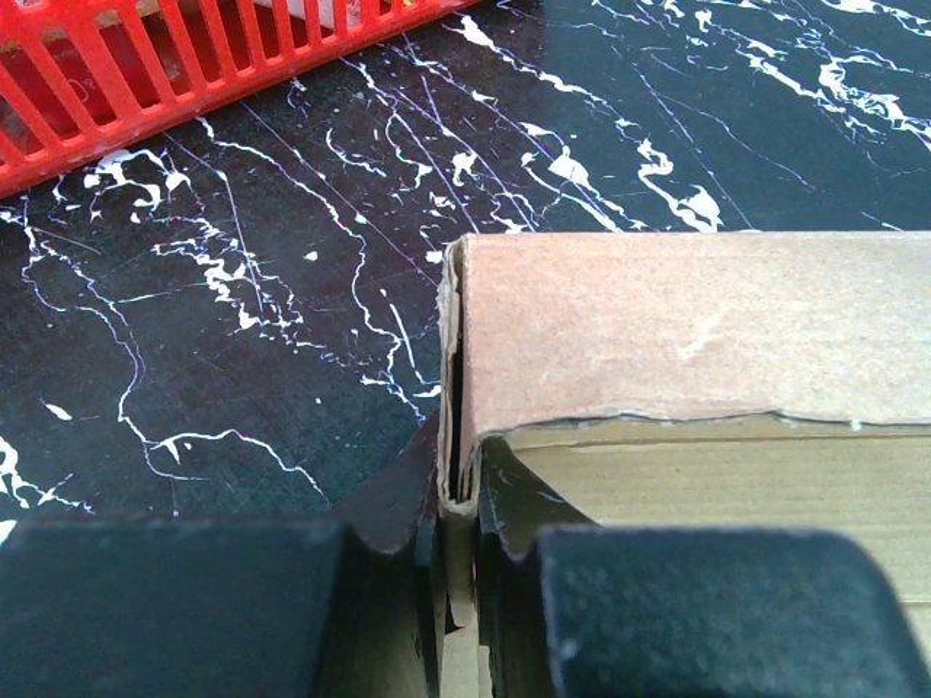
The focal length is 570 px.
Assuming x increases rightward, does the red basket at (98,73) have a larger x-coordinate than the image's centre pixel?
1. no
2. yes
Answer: 1. no
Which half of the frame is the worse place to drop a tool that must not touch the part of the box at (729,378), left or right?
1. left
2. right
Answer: 2. right
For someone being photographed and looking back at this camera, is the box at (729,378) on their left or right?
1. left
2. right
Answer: 1. left
